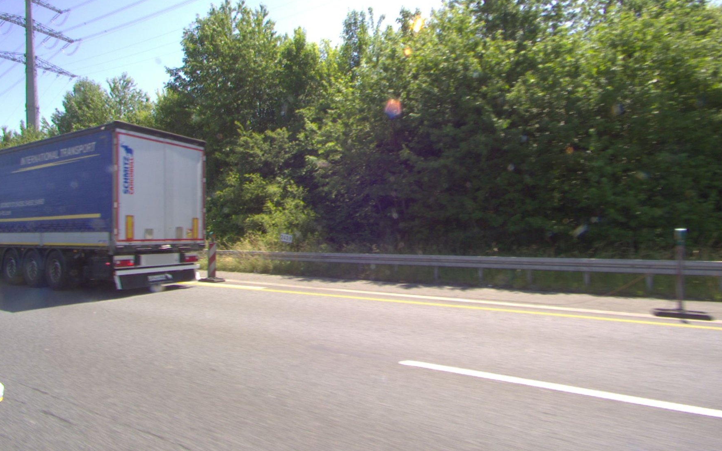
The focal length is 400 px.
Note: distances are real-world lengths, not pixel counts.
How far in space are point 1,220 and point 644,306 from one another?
17.4 meters

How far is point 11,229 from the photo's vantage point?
39.2ft

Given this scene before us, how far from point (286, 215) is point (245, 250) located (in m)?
2.32

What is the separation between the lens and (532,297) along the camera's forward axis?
369 inches

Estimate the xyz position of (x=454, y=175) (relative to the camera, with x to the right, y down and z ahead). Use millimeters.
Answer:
(3360, -1728, 14487)

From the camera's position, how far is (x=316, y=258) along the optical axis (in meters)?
14.5

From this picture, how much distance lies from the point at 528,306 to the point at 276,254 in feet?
32.3

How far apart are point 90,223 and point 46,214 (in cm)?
228

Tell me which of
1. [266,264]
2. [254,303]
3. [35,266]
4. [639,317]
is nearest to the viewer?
[639,317]

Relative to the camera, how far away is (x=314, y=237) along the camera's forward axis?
18.0 metres

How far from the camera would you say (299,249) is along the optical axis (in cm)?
1744

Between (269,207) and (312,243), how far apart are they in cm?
304

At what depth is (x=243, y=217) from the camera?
19262 mm

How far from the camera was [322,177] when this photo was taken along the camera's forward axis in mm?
19597

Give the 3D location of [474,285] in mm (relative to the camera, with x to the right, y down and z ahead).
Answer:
(3189, 1623, 11302)

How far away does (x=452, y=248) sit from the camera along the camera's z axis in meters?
16.0

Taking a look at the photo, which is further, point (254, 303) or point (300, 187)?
point (300, 187)

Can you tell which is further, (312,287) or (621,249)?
(621,249)

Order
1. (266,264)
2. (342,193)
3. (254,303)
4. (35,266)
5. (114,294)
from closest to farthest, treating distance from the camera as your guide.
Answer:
(254,303), (114,294), (35,266), (266,264), (342,193)

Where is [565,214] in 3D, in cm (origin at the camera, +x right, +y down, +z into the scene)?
(686, -37, 1357)

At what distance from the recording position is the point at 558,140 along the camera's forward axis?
12.6 metres

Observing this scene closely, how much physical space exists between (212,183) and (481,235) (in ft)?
32.4

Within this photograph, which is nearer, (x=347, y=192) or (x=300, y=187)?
(x=347, y=192)
